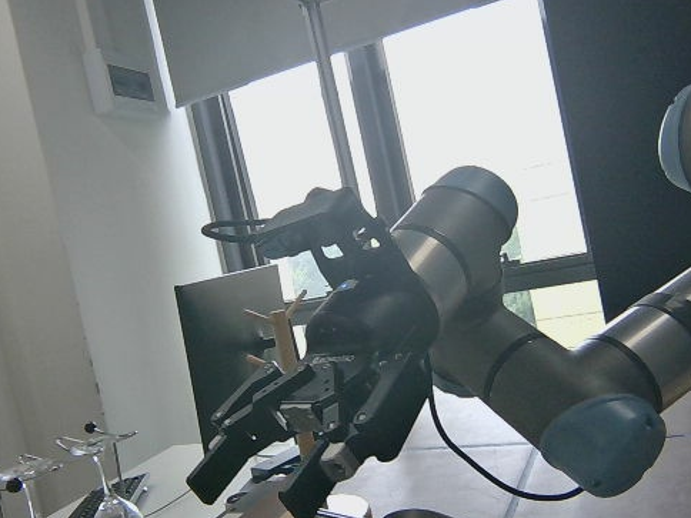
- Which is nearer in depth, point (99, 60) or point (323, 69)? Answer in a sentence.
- Point (323, 69) is closest.
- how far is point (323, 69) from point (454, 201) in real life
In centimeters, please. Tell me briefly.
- Around 114.4 cm.
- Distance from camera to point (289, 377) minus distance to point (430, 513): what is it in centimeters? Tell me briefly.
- About -32.6 cm.
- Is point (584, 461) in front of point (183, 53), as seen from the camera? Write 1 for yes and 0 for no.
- 1
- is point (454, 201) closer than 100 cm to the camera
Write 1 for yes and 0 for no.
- 1
